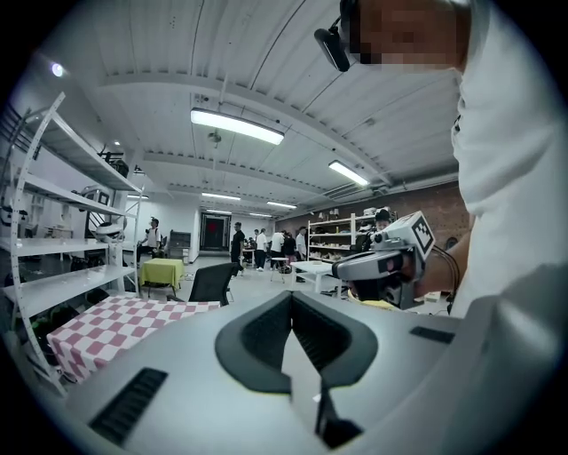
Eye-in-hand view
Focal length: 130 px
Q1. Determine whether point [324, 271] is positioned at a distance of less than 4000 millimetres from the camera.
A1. yes

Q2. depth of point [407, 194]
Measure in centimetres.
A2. Close to 270.5 centimetres.

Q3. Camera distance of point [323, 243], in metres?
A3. Maybe 4.650 metres.

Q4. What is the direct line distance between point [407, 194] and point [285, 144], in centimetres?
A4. 325.7 centimetres or so.

